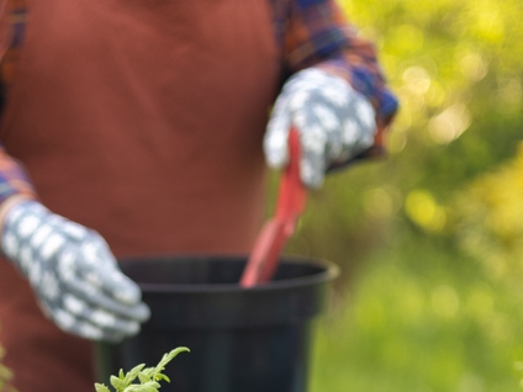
the gardening glove at pixel [72, 274] distance from lens - 5 feet.
